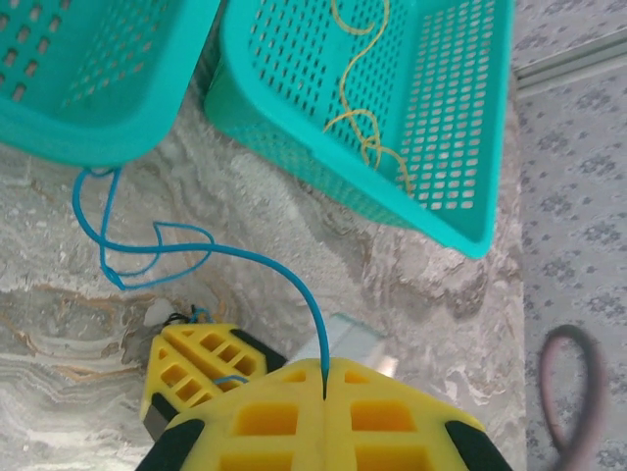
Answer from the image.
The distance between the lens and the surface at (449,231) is 274 mm.
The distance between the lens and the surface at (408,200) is 243 mm.
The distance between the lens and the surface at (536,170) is 707 mm.
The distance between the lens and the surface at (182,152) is 255 mm.
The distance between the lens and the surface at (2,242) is 189 mm.
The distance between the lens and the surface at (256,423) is 73 mm.
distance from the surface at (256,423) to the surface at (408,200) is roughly 192 mm
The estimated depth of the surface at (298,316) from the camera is 311 mm.
